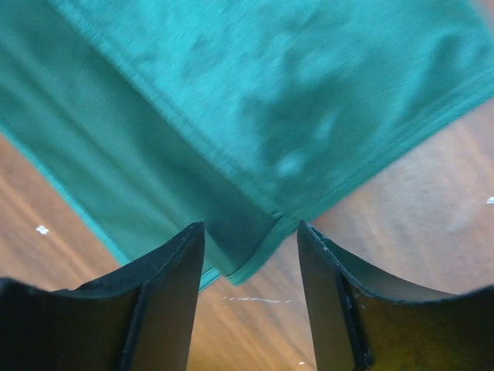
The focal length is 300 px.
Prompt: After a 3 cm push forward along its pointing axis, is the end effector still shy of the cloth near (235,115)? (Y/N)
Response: Y

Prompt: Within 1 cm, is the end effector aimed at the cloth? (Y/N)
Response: N

